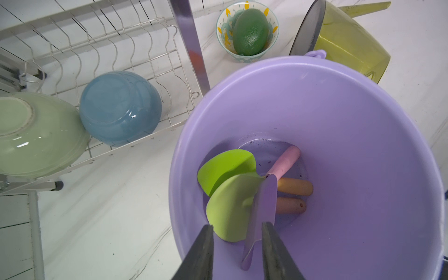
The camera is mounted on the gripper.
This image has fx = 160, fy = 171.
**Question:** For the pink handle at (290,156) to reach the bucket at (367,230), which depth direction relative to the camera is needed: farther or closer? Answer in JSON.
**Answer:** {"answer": "closer"}

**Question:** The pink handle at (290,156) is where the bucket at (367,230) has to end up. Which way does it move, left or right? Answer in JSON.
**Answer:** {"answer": "left"}

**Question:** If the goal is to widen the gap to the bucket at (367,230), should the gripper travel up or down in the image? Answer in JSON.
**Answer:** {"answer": "up"}

